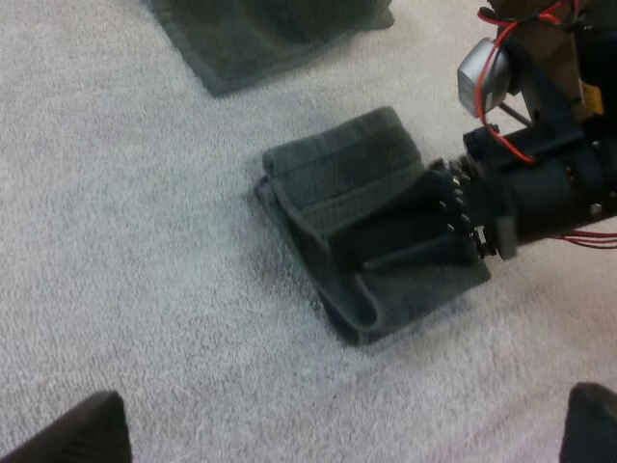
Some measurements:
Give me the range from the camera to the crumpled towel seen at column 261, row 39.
Roughly 46.0 centimeters
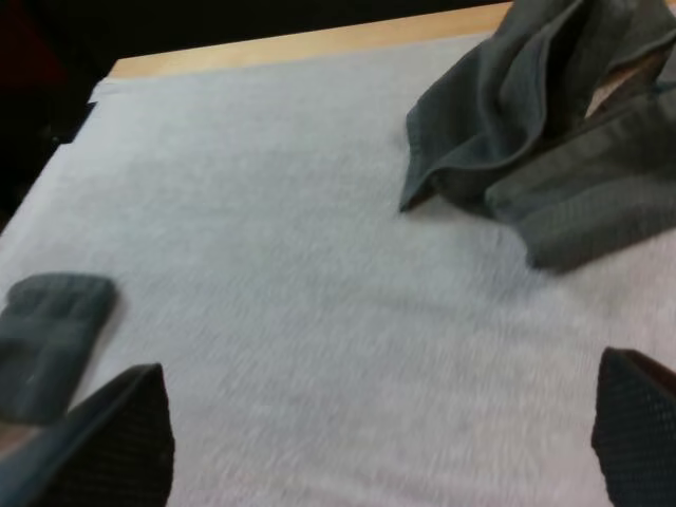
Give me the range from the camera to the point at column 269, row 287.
Roughly 55.9 centimeters
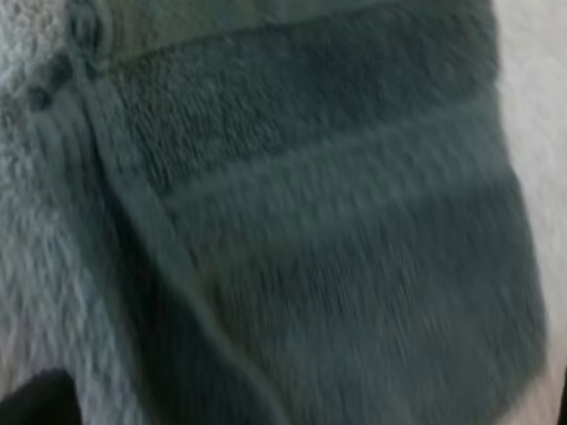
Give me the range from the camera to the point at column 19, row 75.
Roughly 14.6 centimeters
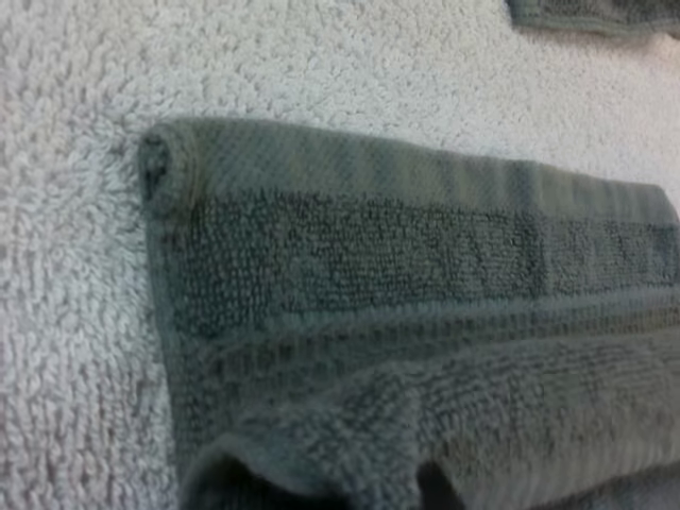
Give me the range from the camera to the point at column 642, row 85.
Roughly 30.7 centimeters
